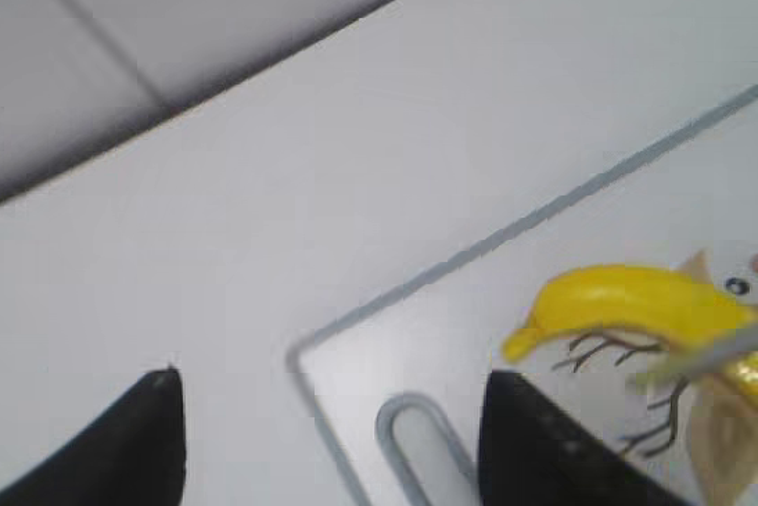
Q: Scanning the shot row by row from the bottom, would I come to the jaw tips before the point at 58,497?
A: No.
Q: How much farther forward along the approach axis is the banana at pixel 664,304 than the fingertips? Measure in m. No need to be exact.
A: 0.21
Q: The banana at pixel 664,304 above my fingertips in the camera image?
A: Yes.
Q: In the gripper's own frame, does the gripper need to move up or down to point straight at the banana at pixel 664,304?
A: down
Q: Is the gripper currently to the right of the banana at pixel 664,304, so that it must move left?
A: No.
